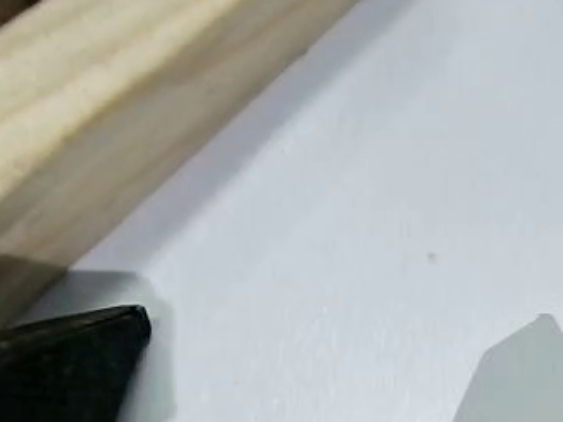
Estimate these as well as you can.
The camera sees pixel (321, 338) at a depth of 10.7 centimetres.
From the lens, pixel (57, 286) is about 11.0 centimetres away.
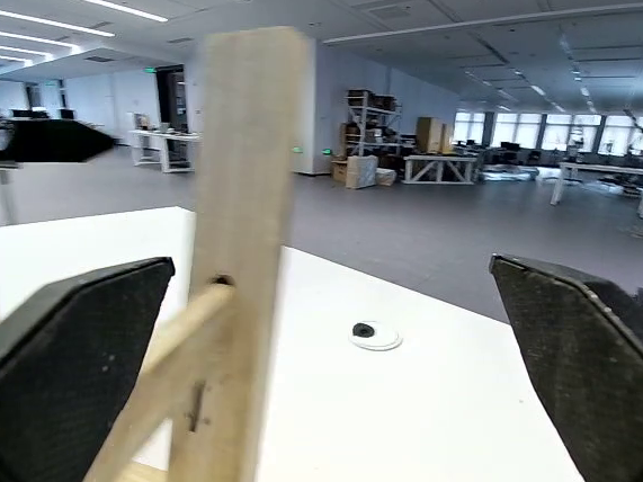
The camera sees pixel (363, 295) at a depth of 45.7 centimetres.
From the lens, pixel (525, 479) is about 21.3 centimetres away.
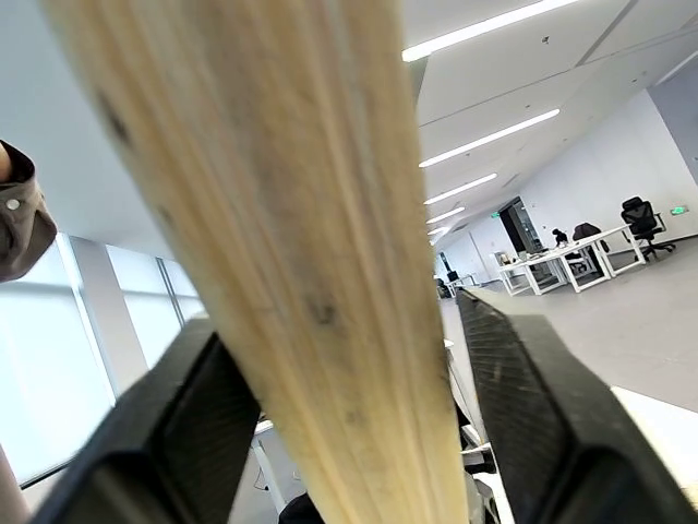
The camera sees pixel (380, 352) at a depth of 6.7 centimetres.
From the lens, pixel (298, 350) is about 6.4 centimetres away.
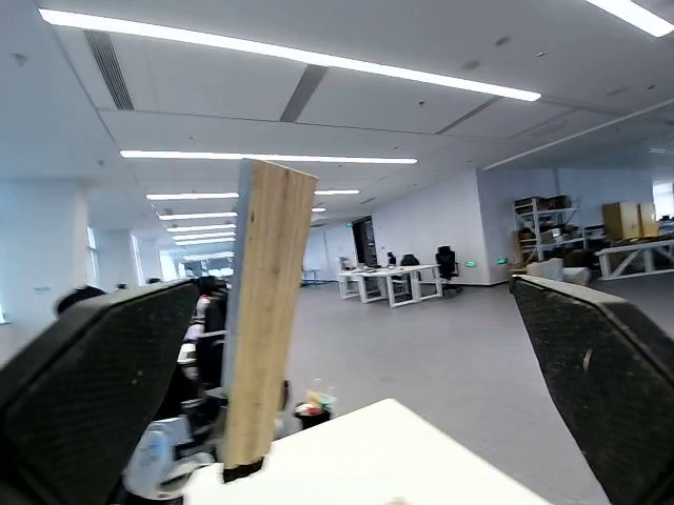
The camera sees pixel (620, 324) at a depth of 6.0 centimetres.
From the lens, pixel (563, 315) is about 7.3 centimetres away.
